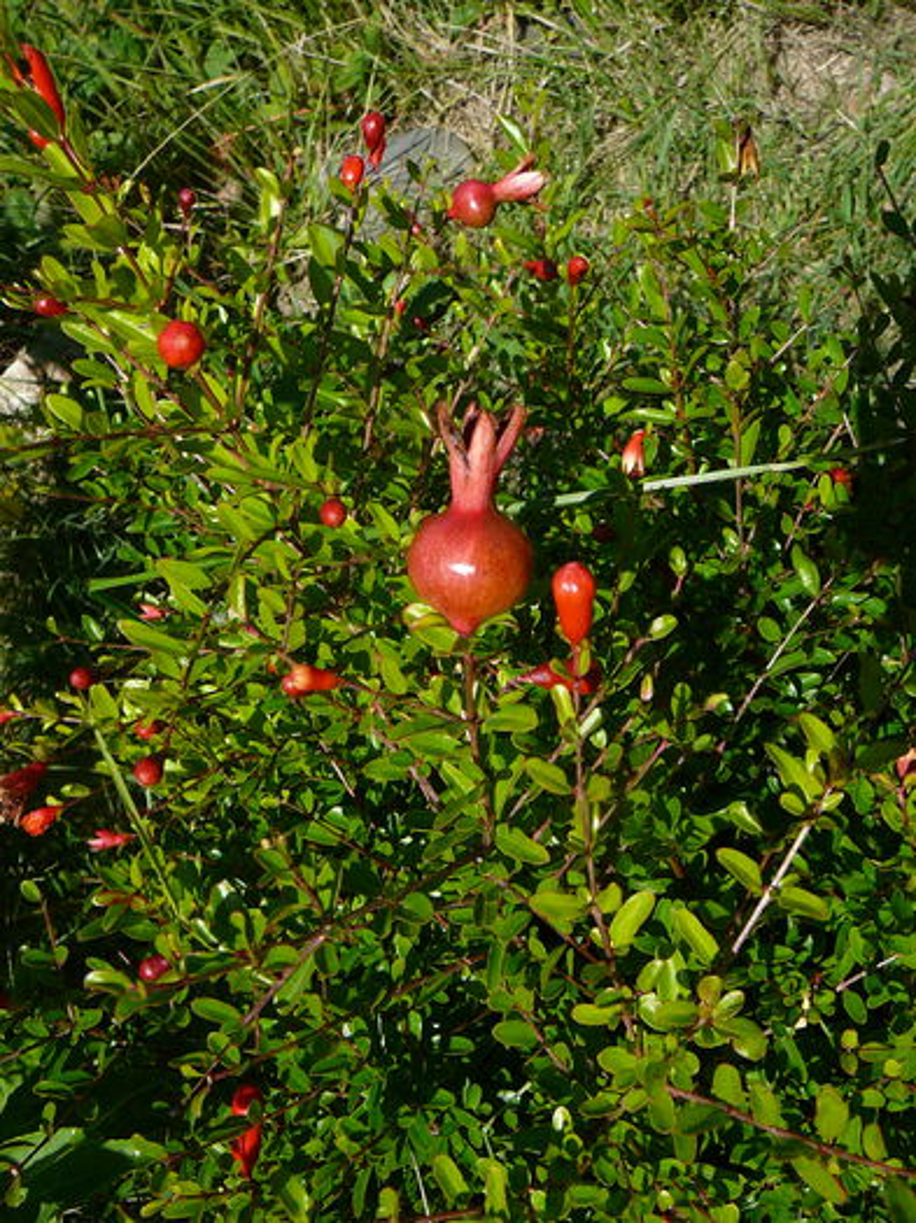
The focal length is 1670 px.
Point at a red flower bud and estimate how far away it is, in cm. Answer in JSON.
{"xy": [574, 599], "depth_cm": 50.2}
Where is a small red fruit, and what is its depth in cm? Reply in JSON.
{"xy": [495, 194], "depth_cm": 63.6}
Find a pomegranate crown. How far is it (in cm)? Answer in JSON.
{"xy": [478, 450], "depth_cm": 49.5}
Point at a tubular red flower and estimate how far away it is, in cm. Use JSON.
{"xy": [43, 82], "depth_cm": 54.4}
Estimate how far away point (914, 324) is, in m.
0.74
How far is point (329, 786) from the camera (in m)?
0.71
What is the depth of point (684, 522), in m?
0.78
